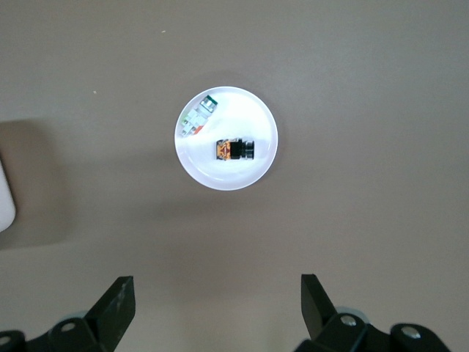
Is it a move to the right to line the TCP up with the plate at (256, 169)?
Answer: Yes
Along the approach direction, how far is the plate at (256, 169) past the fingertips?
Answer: About 36.6 centimetres.
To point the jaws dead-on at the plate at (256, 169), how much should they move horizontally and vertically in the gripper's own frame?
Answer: Right by 5.2 centimetres; up by 3.3 centimetres.
